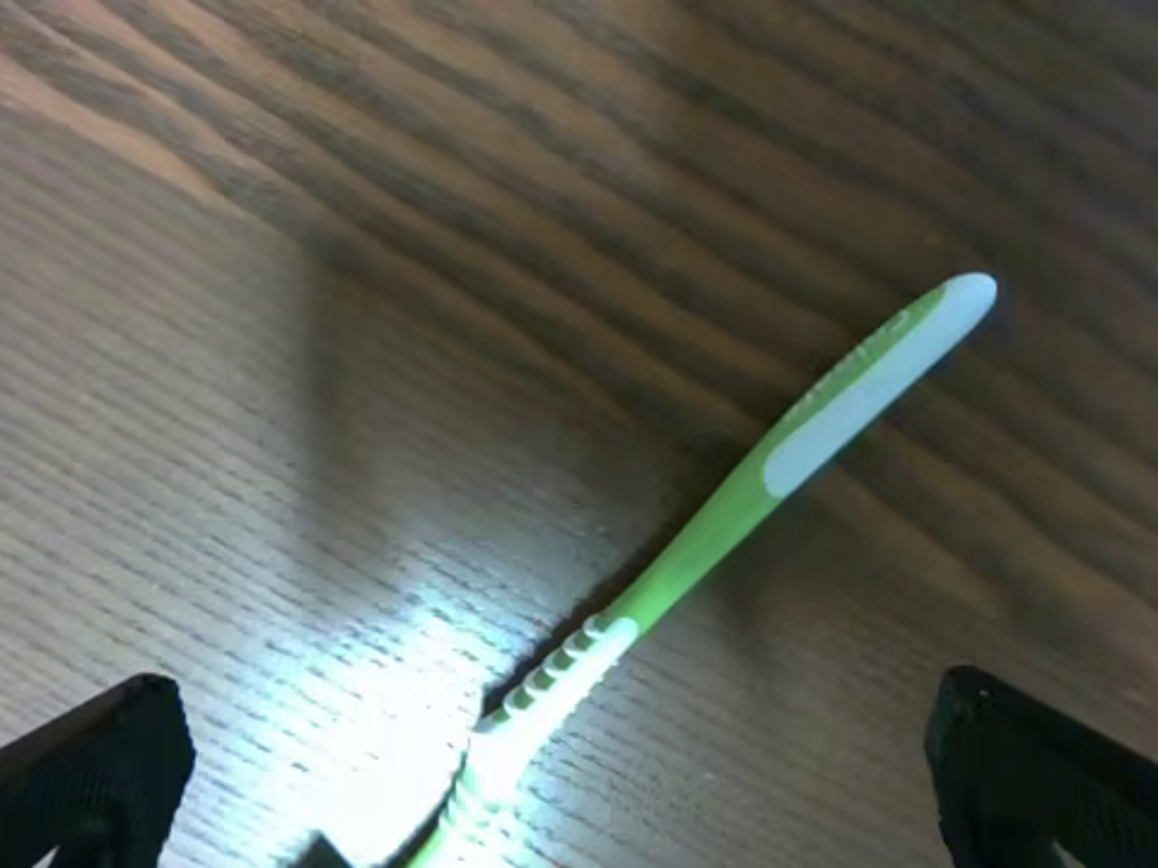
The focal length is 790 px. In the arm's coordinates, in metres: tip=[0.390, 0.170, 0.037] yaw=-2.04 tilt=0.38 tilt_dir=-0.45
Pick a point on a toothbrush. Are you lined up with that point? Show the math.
Toothbrush: at (932, 324)
Where the gripper would land: (536, 602)
Error right in the image ~ 0.063 m
Error up in the image ~ 0.050 m
Image right, in the arm's axes = (cos(yaw), sin(yaw)) = (cos(-2.04), sin(-2.04)) = (-0.452, -0.892)
Image up, in the arm's axes = (-sin(yaw), cos(yaw)) = (0.892, -0.452)
Move = error right * image right + error up * image up = 0.063 * (-0.452, -0.892) + 0.050 * (0.892, -0.452) = (0.016, -0.079) m
Goal = tip + move = (0.390, 0.170) + (0.016, -0.079) = (0.406, 0.091) m
Distance to move = sqrt(0.016**2 + (-0.079)**2) = 0.081 m
Lined up (within 0.02 m)? 0.081 >= 0.02, so no
